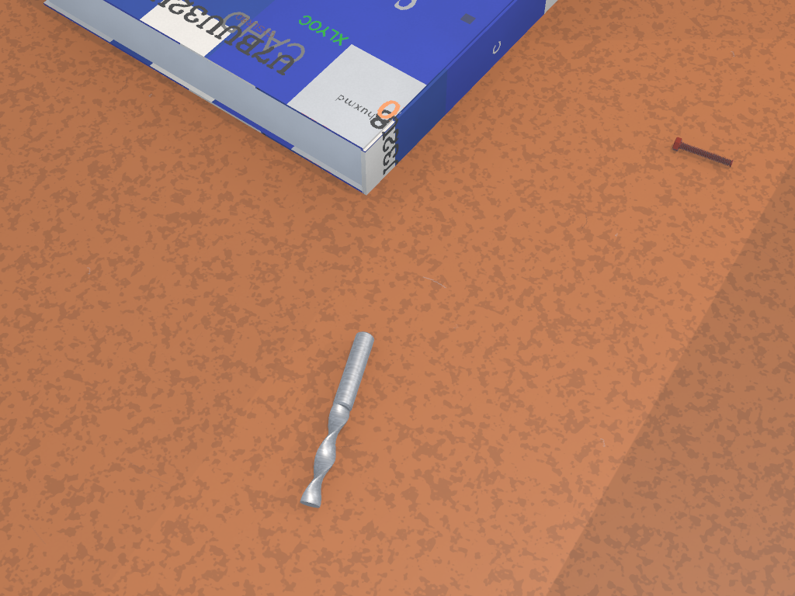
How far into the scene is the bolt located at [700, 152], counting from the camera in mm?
480 millimetres

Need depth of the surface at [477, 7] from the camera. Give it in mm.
491 millimetres

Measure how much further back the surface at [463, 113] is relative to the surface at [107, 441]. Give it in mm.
81 millimetres

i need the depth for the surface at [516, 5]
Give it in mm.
497 millimetres

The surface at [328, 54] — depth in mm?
477 millimetres

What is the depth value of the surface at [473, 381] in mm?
427 millimetres

